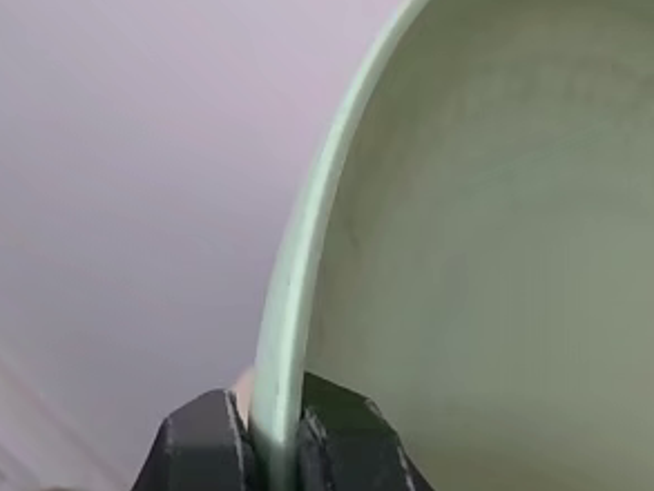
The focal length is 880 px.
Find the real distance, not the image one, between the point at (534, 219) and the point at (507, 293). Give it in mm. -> about 15 mm
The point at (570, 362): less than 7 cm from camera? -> no
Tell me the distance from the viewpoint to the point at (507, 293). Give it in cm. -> about 14.9 cm
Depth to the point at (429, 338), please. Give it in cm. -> about 13.4 cm
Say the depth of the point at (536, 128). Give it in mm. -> about 156 mm
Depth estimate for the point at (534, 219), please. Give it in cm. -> about 15.6 cm
